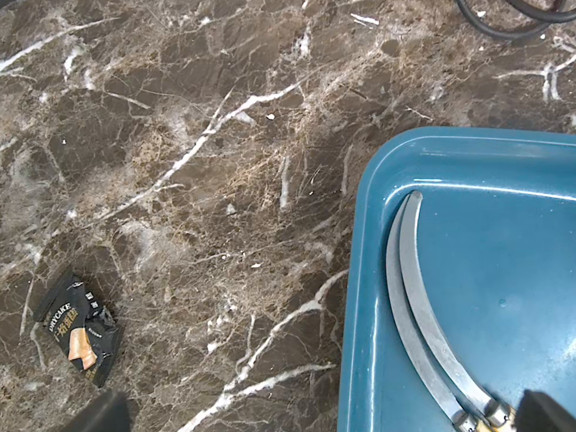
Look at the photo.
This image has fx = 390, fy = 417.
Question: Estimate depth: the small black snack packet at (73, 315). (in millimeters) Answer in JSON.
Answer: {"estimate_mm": 304}

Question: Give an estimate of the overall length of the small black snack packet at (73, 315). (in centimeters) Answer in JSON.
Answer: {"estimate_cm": 7.8}

